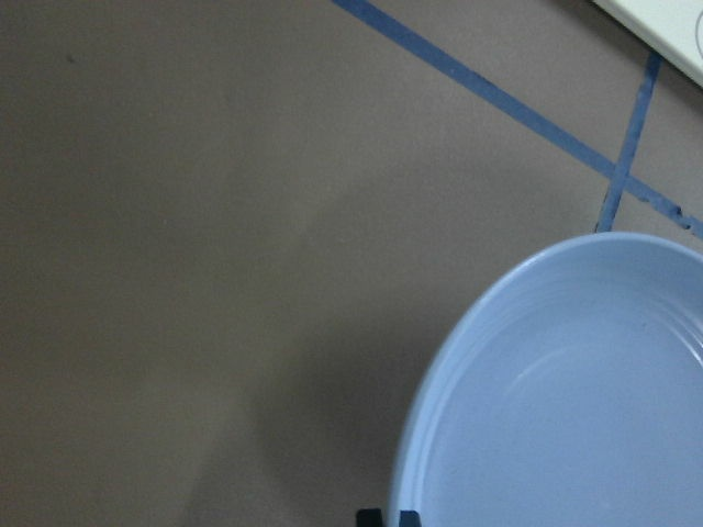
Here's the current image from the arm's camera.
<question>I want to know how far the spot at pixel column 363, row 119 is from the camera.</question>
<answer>That's 0.223 m.</answer>
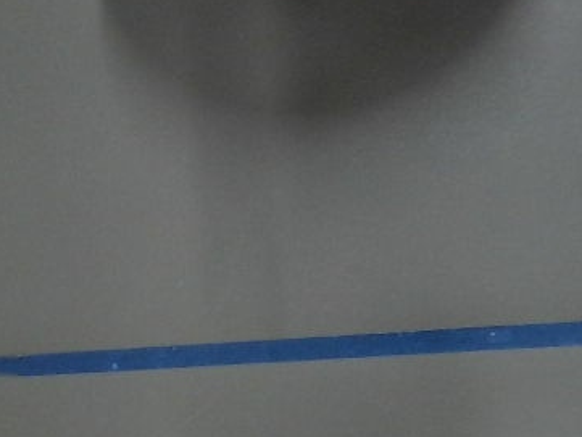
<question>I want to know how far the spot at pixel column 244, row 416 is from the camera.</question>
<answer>That's 0.316 m.</answer>
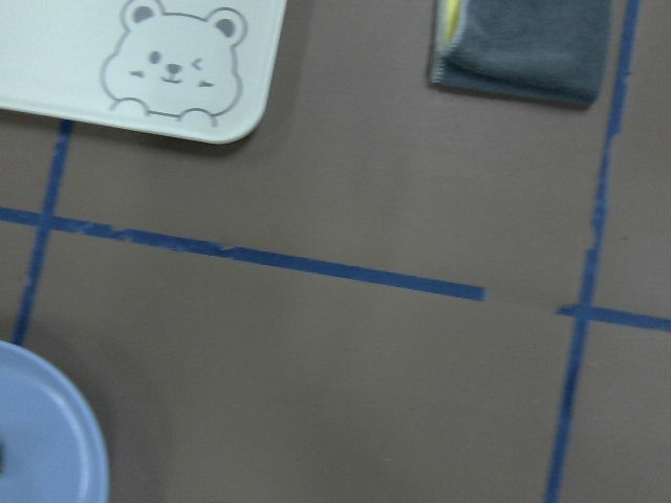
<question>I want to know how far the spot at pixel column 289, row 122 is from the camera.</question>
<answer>That's 0.355 m.</answer>
